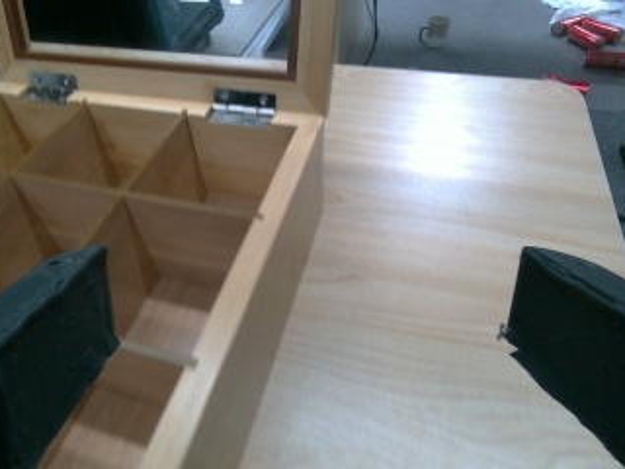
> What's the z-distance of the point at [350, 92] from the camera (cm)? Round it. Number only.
39
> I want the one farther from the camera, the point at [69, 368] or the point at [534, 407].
point at [534, 407]
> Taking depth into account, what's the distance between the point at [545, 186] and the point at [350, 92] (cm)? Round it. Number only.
18
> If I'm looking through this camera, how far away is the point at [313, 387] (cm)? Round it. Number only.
21
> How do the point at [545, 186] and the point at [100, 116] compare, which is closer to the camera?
point at [100, 116]
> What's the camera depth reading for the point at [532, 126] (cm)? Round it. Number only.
35
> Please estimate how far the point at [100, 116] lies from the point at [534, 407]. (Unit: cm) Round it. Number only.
29
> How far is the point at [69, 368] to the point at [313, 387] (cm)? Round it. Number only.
16
